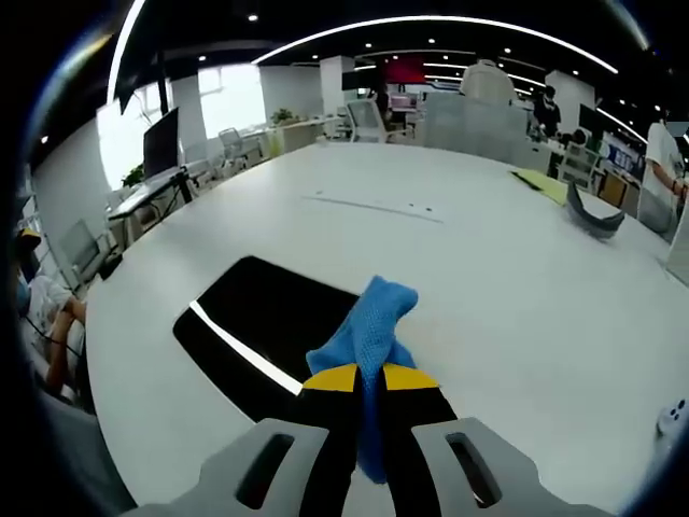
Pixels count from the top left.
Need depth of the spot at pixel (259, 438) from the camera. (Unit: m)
~0.049 m
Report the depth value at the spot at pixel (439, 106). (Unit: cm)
~75.0 cm
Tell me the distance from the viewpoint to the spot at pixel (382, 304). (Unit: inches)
~5.0 in
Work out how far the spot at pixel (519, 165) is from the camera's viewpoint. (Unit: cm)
~69.9 cm
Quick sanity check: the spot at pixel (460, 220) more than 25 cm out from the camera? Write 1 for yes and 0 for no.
1
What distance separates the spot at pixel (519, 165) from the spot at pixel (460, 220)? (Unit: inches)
~27.0 in
